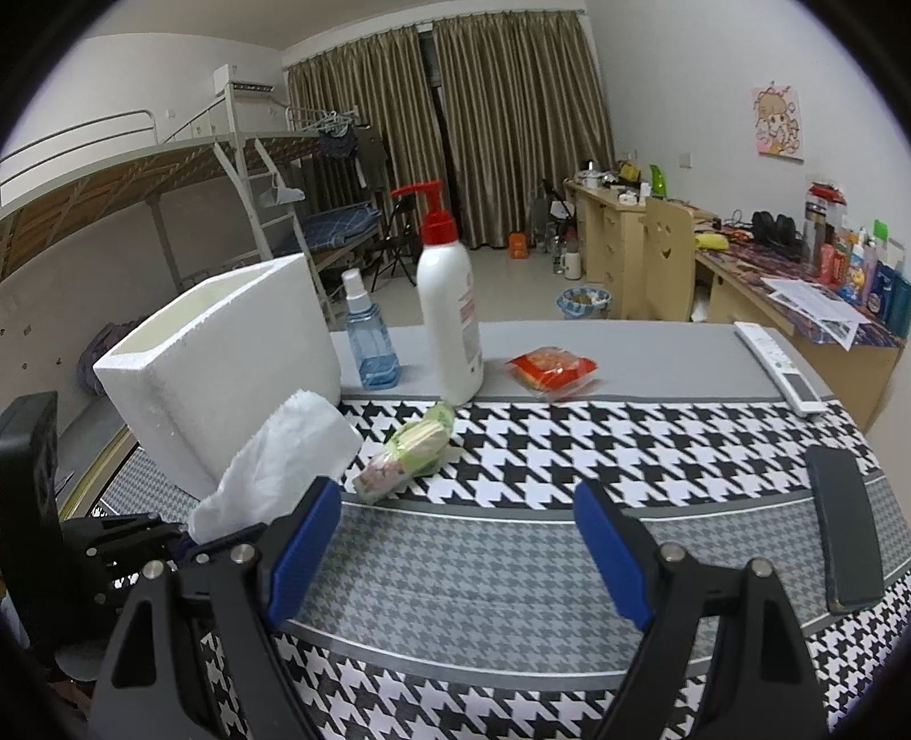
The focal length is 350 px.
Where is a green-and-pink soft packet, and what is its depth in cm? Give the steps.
Position in the image: (410, 444)
Opposite edges: (361, 499), (454, 412)
Span in pixels = sqrt((454 - 361)^2 + (499 - 412)^2) = 127 px
Physical span: about 9.4 cm
Distance from the camera = focal length * physical span / span in pixels = 350 * 9.4 / 127 = 25.9 cm
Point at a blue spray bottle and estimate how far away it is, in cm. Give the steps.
Position in the image: (370, 342)
Opposite edges: (347, 335), (385, 324)
Span in pixels = sqrt((385 - 347)^2 + (335 - 324)^2) = 40 px
Physical span: about 4.1 cm
Distance from the camera = focal length * physical span / span in pixels = 350 * 4.1 / 40 = 35.9 cm
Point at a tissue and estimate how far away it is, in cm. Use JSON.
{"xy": [285, 456], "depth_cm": 16.7}
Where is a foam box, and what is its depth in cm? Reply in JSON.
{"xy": [228, 365], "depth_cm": 20.5}
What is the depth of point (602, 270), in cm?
236.1
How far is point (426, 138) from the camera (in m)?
2.946
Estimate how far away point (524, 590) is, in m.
0.182
